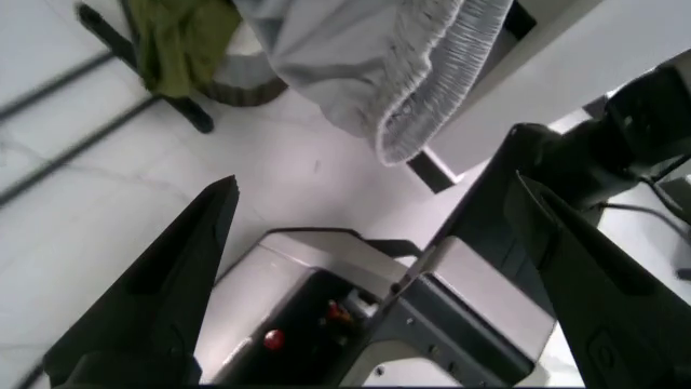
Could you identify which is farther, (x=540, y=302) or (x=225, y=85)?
(x=225, y=85)

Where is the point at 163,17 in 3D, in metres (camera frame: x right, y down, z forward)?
(-0.227, -0.225, 0.436)

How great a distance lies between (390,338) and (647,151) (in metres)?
0.28

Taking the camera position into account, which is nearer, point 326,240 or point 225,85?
point 326,240

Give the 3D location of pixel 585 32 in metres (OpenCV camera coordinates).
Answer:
(0.366, -0.248, 0.525)

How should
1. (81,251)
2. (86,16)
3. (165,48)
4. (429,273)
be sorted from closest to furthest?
(429,273) < (165,48) < (81,251) < (86,16)

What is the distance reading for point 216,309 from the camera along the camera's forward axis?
52.2 cm

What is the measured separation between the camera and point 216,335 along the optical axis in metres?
0.51

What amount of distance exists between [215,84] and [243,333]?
0.53 metres

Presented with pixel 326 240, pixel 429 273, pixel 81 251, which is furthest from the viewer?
pixel 81 251

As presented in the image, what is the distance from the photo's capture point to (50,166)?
0.71 meters

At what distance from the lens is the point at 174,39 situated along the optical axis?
468mm

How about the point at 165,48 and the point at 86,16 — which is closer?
the point at 165,48

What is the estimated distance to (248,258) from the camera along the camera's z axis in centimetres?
55.8

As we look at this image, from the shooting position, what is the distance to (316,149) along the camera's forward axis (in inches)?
36.23

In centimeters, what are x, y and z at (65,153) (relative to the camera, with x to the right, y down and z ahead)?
(-58.2, -9.0, 72.4)

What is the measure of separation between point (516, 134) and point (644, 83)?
0.480ft

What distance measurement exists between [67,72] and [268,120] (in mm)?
447

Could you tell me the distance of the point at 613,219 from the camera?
118.4 cm

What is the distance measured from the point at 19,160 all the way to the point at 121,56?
12.03 inches

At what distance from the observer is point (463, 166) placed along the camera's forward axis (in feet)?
2.90

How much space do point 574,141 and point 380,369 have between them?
1.000 feet

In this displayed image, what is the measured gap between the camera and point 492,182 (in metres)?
0.40
